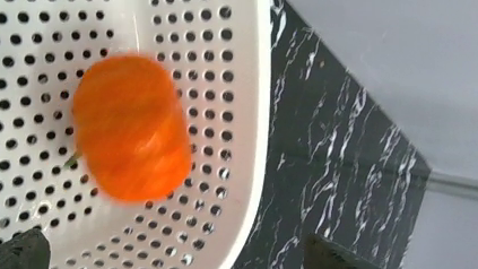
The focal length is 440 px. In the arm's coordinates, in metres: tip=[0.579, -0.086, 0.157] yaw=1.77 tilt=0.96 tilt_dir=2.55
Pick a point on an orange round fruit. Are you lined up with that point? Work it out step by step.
Orange round fruit: at (131, 128)
Spot straight below the gripper: (4, 173)
Error right in the picture ≈ 0.033 m
Error up in the picture ≈ 0.029 m
Picture right, in the arm's axes = (cos(yaw), sin(yaw)) = (cos(1.77), sin(1.77)) = (-0.198, 0.980)
Picture up, in the arm's axes = (-sin(yaw), cos(yaw)) = (-0.980, -0.198)
Move = error right × picture right + error up × picture up = 0.033 × (-0.198, 0.980) + 0.029 × (-0.980, -0.198) = (-0.035, 0.027) m
Target = tip + move = (0.579, -0.086) + (-0.035, 0.027) = (0.544, -0.059) m
Distance to move = √((-0.035)² + 0.027²) = 0.044 m
Lined up (within 0.02 m)? 0.044 ≥ 0.02, so no
